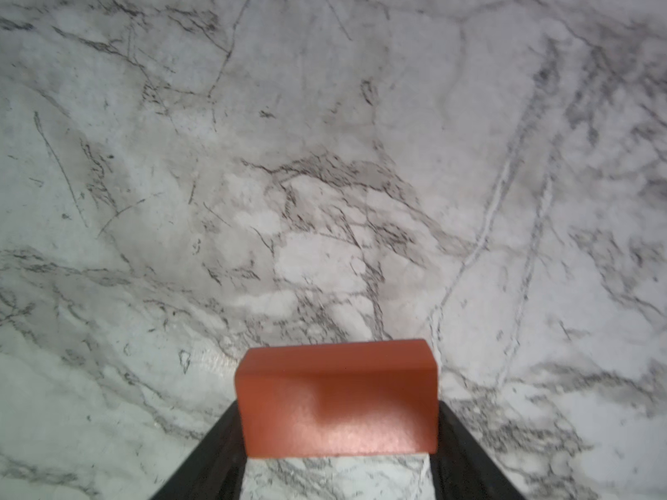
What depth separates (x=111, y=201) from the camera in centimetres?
16.9

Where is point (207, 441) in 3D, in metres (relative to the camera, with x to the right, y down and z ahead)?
(-0.033, 0.047, 0.072)

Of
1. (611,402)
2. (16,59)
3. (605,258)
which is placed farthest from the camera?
(611,402)

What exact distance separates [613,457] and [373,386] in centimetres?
26.8

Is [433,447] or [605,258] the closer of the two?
[433,447]

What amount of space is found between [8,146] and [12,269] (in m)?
0.069

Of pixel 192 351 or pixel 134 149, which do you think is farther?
pixel 192 351

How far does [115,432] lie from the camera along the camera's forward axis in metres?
0.201

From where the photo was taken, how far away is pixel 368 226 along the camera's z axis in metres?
0.172

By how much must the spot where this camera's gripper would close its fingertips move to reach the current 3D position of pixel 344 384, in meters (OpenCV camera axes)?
(0.003, -0.017, -0.013)

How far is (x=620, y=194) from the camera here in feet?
0.556

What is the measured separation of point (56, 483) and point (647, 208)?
448mm

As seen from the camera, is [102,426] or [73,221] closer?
[73,221]

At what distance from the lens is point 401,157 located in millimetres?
165

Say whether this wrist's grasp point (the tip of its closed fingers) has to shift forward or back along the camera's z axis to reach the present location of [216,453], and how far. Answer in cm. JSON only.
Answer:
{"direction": "back", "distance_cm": 2.2}

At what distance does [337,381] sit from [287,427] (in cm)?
2.2

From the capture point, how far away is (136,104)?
0.159 meters

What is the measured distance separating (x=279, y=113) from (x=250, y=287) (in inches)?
3.91

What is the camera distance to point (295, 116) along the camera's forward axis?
16.0 cm

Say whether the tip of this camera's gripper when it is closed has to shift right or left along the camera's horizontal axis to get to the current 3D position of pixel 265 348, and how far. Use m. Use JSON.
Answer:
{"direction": "left", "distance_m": 0.023}

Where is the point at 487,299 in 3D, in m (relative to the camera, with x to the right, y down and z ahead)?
(0.102, 0.031, 0.183)

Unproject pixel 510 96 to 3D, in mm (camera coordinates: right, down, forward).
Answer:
(100, -81, 159)

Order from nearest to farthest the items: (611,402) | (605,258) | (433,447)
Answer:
(433,447) < (605,258) < (611,402)

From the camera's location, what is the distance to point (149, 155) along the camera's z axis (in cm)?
16.4

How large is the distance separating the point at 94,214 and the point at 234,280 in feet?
0.294

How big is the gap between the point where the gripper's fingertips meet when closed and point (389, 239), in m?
0.106

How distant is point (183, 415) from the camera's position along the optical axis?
19.9 cm
